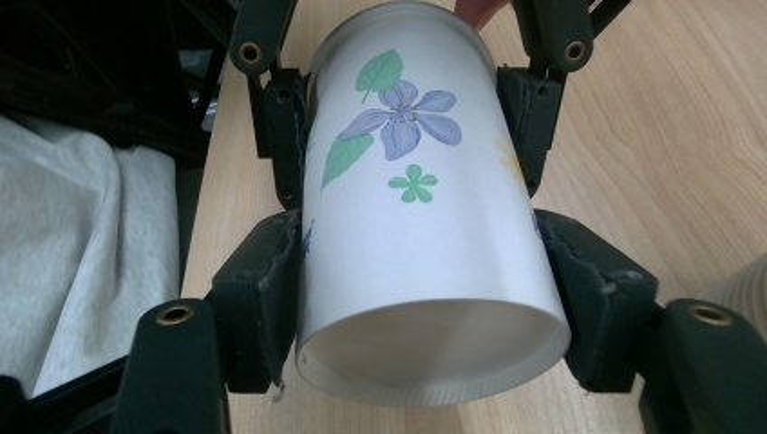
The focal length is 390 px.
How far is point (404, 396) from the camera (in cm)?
8.6
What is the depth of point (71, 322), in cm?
18.6
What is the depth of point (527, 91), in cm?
10.3
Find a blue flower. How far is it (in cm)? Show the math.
Pixel: (407, 116)
Endpoints: (338, 135), (454, 105)
Size in the image = sqrt((454 - 338)^2 + (135 - 105)^2) = 120 px
Real size ≈ 2.4 cm
Depth = focal length * real size / size in the image = 390 * 2.4 / 120 = 7.8 cm
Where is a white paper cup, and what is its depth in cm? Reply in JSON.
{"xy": [433, 324], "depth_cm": 6.4}
